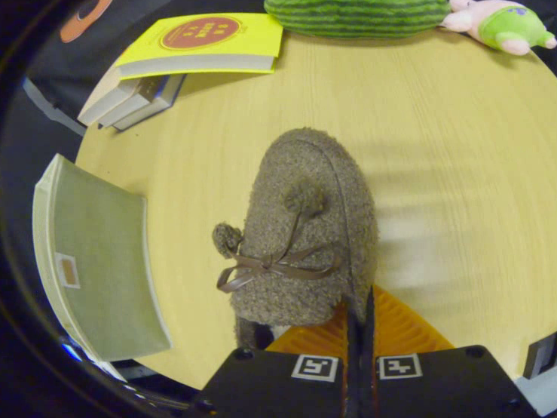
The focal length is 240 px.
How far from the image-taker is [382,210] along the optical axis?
22.5 centimetres

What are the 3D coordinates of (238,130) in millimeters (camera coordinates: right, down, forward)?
(-60, -118, 313)

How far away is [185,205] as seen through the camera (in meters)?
0.307

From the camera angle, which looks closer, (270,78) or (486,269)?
(486,269)

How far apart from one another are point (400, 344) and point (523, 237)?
9.23 inches

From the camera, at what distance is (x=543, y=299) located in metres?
0.128

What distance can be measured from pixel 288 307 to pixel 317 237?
0.140 feet

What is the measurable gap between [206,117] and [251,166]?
0.143 metres

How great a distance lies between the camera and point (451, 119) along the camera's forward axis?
0.226 m

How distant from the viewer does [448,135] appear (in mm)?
222

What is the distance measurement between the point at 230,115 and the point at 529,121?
455mm

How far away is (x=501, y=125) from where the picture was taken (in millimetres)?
200

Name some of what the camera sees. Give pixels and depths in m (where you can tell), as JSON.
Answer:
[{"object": "shoe", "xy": [306, 226], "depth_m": 0.121}, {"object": "pale green book", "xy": [98, 256]}, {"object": "watermelon-striped plush", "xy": [356, 7]}, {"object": "yellow book", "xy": [208, 42], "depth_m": 0.283}, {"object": "table", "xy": [472, 142], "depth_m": 0.210}]

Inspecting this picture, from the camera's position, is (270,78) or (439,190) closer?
(439,190)

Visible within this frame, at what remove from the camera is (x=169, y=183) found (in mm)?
329

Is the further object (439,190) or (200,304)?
(200,304)

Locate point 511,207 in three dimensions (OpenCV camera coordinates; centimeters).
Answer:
(25.1, 0.3, 17.5)

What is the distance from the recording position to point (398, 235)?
0.213 metres
